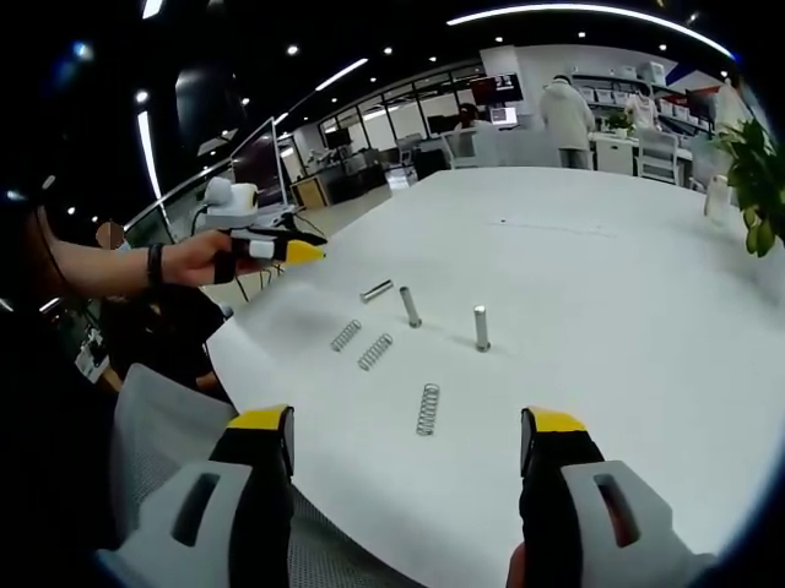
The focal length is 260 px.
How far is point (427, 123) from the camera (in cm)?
472.0
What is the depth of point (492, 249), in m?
0.45
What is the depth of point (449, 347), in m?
0.30
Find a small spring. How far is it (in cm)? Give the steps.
Position in the image: (356, 325)
Edge pixels: (334, 349), (358, 321)
Size in pixels = √((358 − 334)² + (349 − 321)²) = 37 px
Real size ≈ 5.5 cm
Distance from the camera = focal length × real size ÷ size in pixels = 260 × 5.5 ÷ 37 = 38.6 cm
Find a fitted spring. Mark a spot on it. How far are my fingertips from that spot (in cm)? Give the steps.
Where the fingertips would meet: pixel (410, 418), depth ≈ 12.5 cm
Fitted spring: pixel (377, 349), depth ≈ 32.8 cm
Ahead = object depth − fingertip depth = 32.8 − 12.5 = 20.3 cm
Right of the fingertips ≈ -3.7 cm
Down from the fingertips ≈ 0.3 cm
Total distance = √(ahead² + right² + down²) = √(20.3² + (-3.7)² + 0.3²) = 20.6 cm
